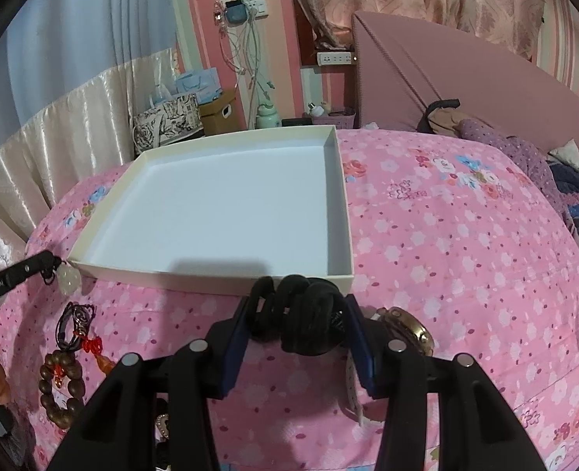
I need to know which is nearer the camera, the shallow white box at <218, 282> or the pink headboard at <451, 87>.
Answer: The shallow white box.
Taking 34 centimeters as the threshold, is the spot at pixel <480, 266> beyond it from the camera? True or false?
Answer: False.
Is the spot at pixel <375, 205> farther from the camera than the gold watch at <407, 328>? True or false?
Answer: True.
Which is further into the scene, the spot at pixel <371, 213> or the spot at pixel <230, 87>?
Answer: The spot at pixel <230, 87>.
